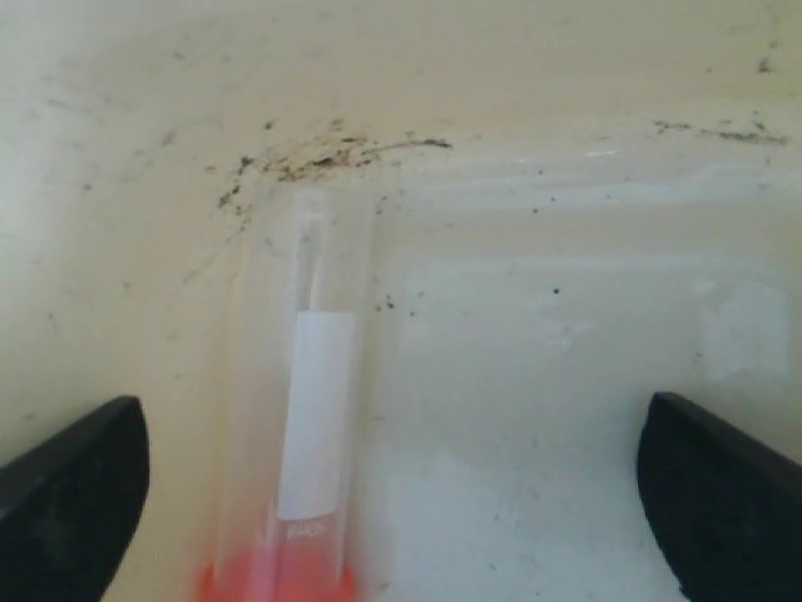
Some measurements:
Relative to the jaws, the side-to-side position of the orange-capped tube at (308, 415) is 18 mm left.
In the gripper's forward direction, the gap from the tips to the orange-capped tube at (308, 415) measures 10 mm.
